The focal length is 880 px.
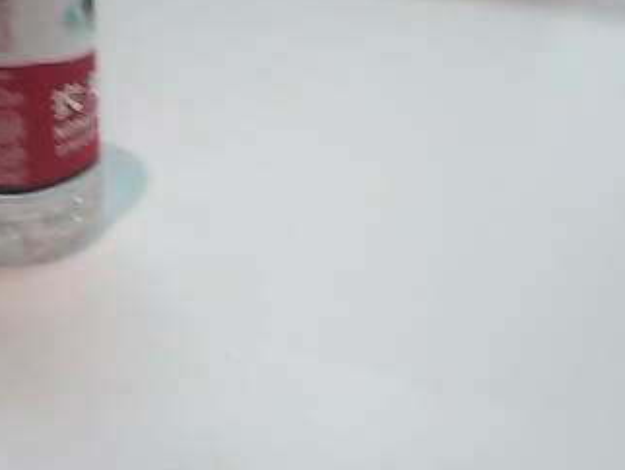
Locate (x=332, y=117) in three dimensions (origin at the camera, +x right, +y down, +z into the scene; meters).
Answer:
(0.011, -0.062, 0.466)

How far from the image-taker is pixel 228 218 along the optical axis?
387mm

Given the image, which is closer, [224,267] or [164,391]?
[164,391]

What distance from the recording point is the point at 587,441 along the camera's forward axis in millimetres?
308

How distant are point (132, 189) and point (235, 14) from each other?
0.202 meters

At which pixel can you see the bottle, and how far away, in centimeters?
(4, 2), 28.2 centimeters

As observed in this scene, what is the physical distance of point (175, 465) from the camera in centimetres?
28.3

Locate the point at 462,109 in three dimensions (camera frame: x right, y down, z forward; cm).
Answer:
(8.3, -6.9, 48.5)

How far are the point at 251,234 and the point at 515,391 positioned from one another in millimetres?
127

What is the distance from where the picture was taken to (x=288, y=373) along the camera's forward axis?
0.319 meters

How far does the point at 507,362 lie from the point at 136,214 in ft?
0.544

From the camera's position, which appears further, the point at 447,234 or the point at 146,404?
the point at 447,234

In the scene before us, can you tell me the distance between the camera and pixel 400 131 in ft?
1.513

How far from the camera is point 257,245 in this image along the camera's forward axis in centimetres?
37.5

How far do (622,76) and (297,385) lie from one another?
329 millimetres

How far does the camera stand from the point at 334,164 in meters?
0.430

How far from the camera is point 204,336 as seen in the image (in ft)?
1.078

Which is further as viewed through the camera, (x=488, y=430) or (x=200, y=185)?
(x=200, y=185)
